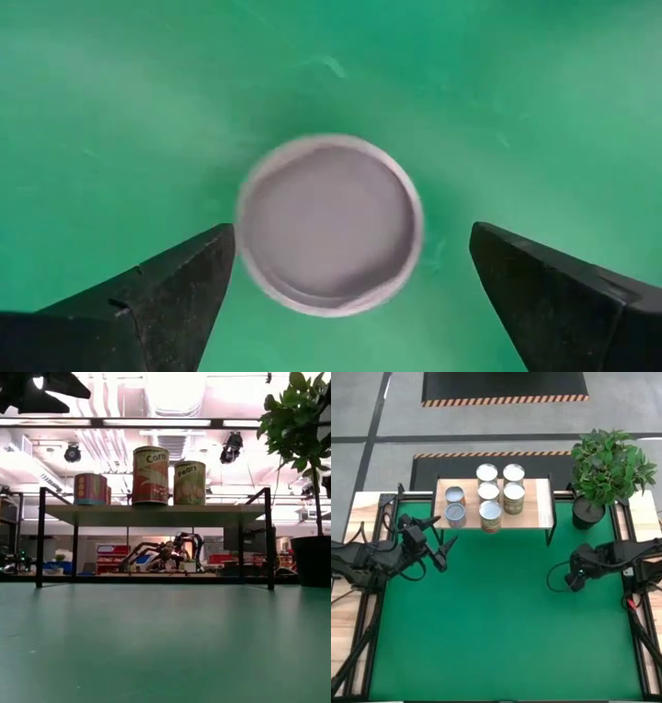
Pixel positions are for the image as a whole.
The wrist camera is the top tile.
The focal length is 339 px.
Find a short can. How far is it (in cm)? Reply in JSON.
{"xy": [331, 223], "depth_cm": 13.7}
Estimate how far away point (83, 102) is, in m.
0.158
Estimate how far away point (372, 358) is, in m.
0.160
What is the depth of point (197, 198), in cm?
15.9
